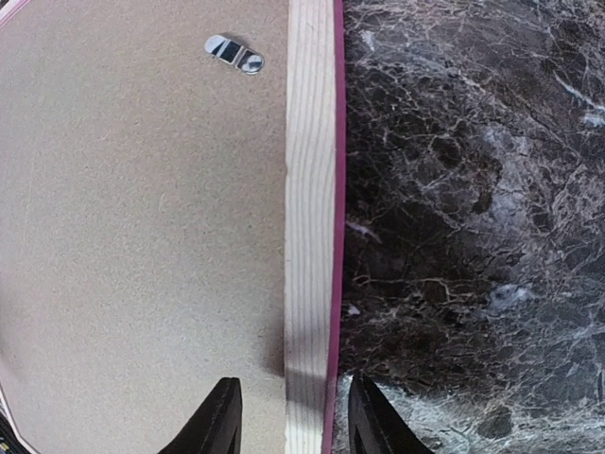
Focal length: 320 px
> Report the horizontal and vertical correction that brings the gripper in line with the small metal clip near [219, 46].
Left: 27 millimeters and up: 102 millimeters.
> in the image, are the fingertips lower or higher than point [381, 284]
Lower.
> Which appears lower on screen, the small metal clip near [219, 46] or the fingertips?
The fingertips.
